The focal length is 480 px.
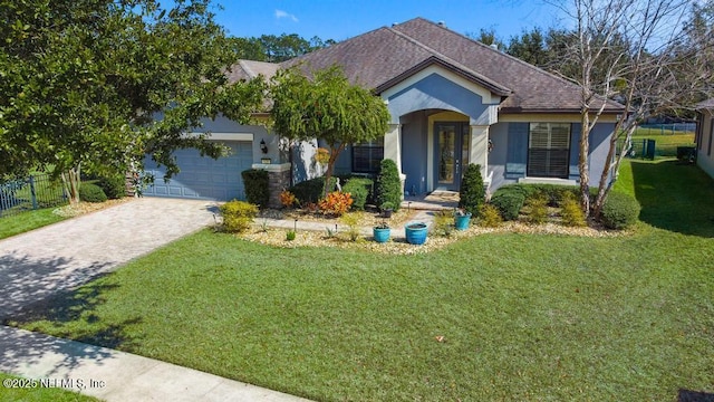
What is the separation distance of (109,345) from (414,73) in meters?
11.5

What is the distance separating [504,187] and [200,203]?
10804mm

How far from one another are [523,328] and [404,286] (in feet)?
8.23

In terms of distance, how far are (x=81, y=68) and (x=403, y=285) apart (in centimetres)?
661

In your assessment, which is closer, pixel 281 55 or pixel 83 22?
pixel 83 22

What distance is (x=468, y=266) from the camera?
1053cm

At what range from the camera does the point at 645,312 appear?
8.21m

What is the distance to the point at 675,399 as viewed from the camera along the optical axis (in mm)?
5918

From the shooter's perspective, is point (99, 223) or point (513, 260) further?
point (99, 223)

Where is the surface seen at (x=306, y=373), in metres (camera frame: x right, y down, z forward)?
(-0.69, 2.33, 6.55)

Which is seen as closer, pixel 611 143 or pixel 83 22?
pixel 83 22

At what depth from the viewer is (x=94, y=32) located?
6.07m

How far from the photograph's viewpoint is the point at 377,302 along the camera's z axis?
345 inches

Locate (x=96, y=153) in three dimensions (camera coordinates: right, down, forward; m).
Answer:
(-2.72, -0.50, 5.06)

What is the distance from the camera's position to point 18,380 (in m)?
6.55

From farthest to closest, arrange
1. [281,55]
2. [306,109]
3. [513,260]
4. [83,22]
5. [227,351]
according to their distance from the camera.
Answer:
1. [281,55]
2. [306,109]
3. [513,260]
4. [227,351]
5. [83,22]

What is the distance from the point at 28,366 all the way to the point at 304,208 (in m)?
9.74

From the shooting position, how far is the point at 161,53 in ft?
20.3

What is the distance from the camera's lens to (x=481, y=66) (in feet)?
57.7

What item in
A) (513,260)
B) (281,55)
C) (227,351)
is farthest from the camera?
(281,55)

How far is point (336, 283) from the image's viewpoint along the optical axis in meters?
9.67

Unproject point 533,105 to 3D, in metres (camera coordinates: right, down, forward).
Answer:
(5.65, -3.05, 15.48)

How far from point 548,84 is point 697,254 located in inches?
294
